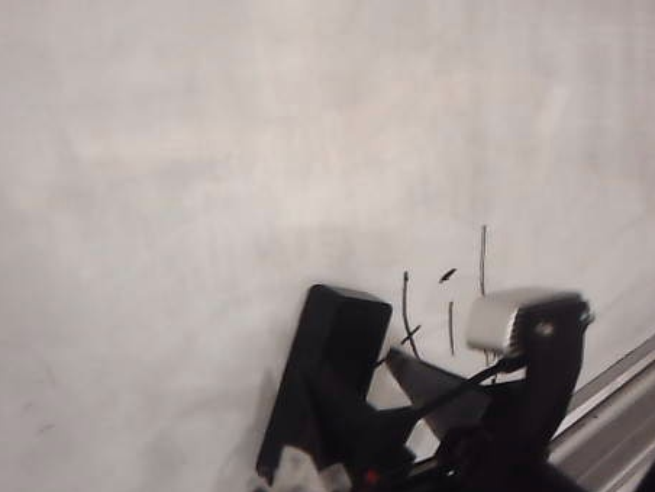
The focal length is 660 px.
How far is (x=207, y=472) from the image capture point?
0.375 meters

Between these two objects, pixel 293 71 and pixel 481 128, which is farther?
pixel 481 128

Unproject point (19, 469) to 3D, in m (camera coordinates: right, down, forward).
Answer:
(-0.144, 0.104, 0.311)

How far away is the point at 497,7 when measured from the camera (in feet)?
1.343

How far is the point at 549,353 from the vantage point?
0.934 ft

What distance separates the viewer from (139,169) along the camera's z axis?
307mm

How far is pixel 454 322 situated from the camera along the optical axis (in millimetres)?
466

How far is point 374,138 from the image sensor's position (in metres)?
0.382

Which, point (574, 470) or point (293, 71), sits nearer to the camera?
point (293, 71)

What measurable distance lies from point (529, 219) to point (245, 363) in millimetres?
241

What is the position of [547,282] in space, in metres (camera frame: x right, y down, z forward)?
(0.172, 0.028, 0.515)

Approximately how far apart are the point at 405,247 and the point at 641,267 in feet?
0.946

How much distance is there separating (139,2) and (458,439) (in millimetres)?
245

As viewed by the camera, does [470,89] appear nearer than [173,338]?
No

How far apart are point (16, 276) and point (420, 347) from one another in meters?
0.265

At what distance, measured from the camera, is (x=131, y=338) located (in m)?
0.327

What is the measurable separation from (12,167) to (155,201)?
0.064 m

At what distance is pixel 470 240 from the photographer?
453 millimetres

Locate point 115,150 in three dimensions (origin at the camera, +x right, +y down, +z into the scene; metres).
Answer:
(-0.096, -0.043, 0.298)

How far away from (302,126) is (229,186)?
52 mm

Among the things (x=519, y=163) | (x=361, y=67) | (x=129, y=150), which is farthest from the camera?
(x=519, y=163)

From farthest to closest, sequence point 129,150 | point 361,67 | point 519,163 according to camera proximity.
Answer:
point 519,163
point 361,67
point 129,150

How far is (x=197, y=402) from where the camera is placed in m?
0.359
